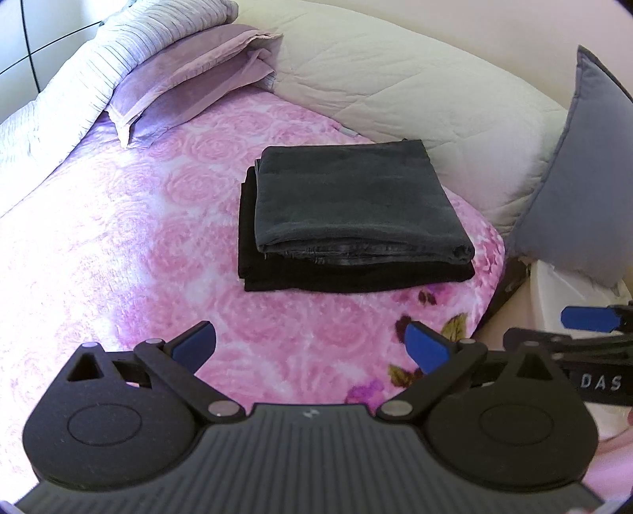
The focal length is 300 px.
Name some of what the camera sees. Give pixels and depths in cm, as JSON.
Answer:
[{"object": "dark grey garment", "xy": [352, 202], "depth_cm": 39.7}, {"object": "bed", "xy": [119, 245], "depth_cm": 41.8}, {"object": "black garment", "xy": [356, 277], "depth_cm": 37.8}]

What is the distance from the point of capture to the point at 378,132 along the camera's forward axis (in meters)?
0.579

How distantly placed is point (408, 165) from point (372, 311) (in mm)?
258

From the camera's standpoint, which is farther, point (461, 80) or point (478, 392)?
point (461, 80)

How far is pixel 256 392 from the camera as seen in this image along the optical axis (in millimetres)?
300

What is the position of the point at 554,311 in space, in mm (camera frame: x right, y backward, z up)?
(428, -389, -93)

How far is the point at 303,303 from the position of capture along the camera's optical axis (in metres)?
0.371

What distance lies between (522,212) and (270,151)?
1.554ft

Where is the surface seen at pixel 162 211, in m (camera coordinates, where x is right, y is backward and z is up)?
(-0.263, -0.463, 0.083)

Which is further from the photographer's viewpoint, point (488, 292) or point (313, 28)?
point (313, 28)

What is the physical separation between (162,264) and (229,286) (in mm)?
120

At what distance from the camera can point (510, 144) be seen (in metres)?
0.420

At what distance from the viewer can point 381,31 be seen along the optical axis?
1.544ft

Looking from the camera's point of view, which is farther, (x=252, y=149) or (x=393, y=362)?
(x=252, y=149)

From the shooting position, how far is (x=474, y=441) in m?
0.044

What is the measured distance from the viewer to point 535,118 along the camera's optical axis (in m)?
0.367

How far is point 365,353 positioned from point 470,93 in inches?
19.07

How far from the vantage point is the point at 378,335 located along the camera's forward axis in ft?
1.176
